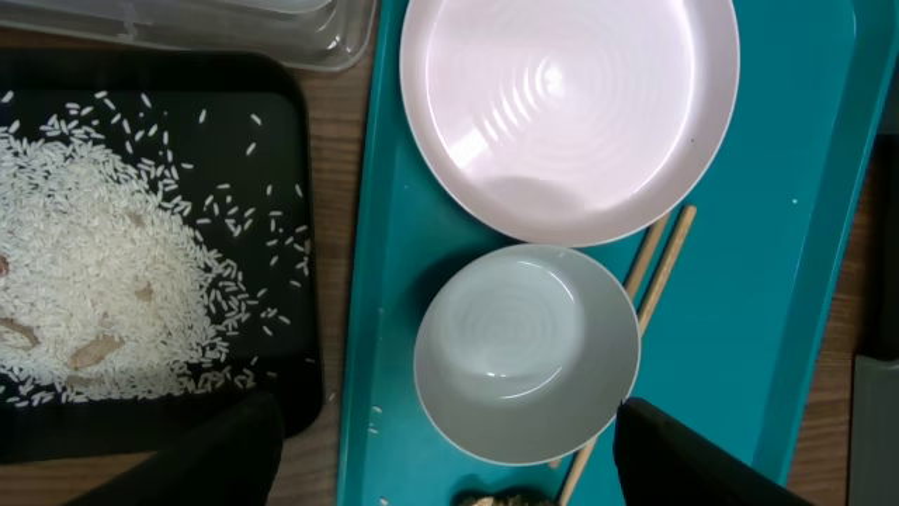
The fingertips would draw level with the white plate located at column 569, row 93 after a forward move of 19.9 cm.
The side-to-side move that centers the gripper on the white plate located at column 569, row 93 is 6.7 cm to the right.
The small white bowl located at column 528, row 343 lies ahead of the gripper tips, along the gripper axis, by 15.4 cm.
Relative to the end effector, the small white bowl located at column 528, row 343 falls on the right.
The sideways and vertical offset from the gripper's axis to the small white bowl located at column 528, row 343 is 4.8 cm to the right and 9.9 cm down.
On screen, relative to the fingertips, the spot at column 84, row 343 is higher.
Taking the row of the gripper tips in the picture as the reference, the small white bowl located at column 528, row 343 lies above it.
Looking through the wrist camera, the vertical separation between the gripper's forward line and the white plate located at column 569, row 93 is 4.1 cm up.
